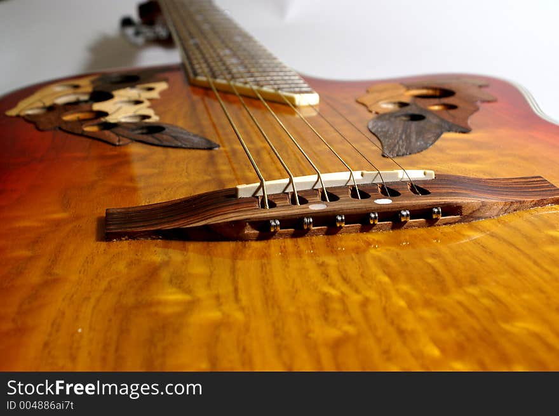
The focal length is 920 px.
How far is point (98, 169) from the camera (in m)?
0.587
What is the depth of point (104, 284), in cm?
47.5
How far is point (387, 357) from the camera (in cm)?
43.2
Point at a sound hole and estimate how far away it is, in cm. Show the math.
Pixel: (431, 93)
Opposite edges: (406, 92), (455, 93)
Size in pixels = √((455 − 406)² + (93 − 92)²) = 49 px
Real size ≈ 4.0 cm
Depth = focal length × real size ÷ size in pixels = 920 × 4.0 ÷ 49 = 75.1 cm
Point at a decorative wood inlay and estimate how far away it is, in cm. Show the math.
Pixel: (107, 110)
Opposite edges: (21, 100), (217, 146)
Size in pixels = √((217 − 21)² + (146 − 100)²) = 201 px
Real size ≈ 15.5 cm
Depth = focal length × real size ÷ size in pixels = 920 × 15.5 ÷ 201 = 70.9 cm
